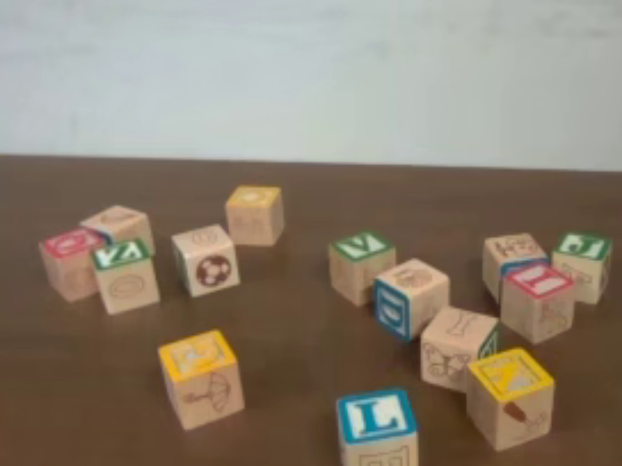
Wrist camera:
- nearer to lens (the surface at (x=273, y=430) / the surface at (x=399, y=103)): The surface at (x=273, y=430).
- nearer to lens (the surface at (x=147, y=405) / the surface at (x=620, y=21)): The surface at (x=147, y=405).
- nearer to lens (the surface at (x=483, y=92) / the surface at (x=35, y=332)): The surface at (x=35, y=332).
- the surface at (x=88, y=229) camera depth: 49.5 centimeters.
